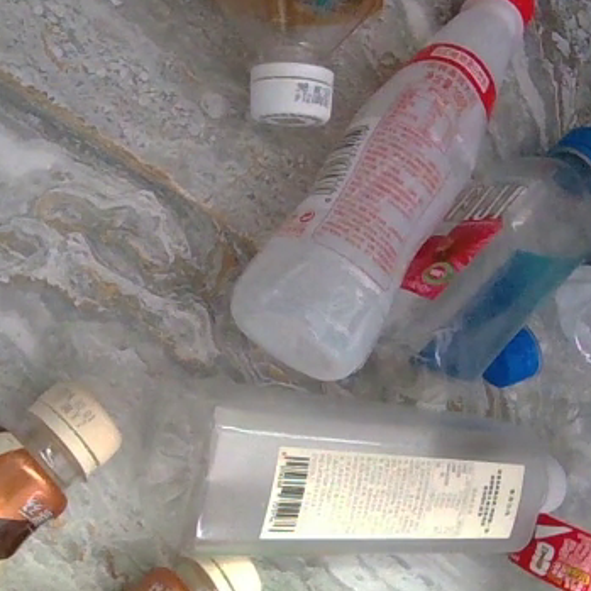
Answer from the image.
Question: The blue-capped bottle is the goal: which vertical direction on screen gets the white barcode label there?
Answer: up

Question: To line up with the gripper, should the blue-capped bottle travel right or left across the picture?
Answer: left

Question: If I nudge the gripper to the left, will it move away from the white barcode label? Answer yes or no.
Answer: yes

